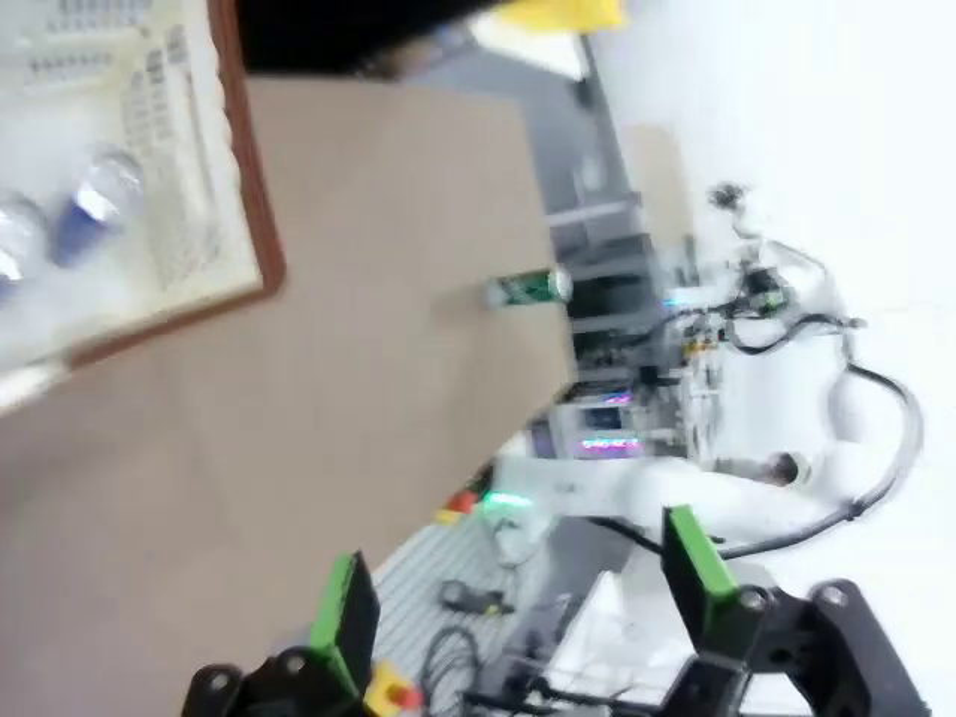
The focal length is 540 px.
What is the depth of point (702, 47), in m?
3.605
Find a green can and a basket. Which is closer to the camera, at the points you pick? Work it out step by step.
Green can: at (545, 284), depth: about 78.1 cm
Basket: at (97, 73), depth: about 20.8 cm
Compare the depths: 20.8 < 78.1
Closer to the camera: basket
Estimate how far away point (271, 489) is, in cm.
51.0
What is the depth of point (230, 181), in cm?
28.3
